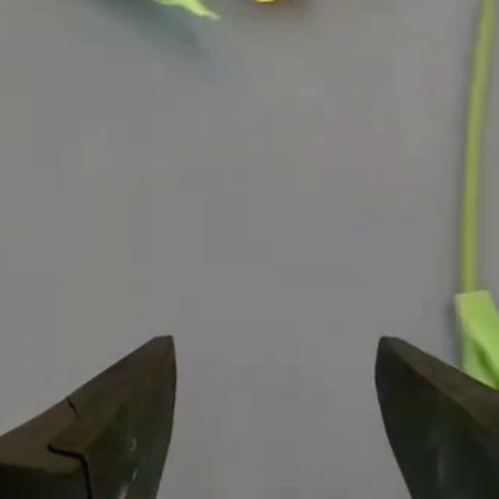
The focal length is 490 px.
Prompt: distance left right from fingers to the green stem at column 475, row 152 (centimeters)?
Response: 9.5 centimeters right

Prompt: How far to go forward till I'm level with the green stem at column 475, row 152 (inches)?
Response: around 4.9 inches

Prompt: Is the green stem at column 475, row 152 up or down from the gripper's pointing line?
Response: up

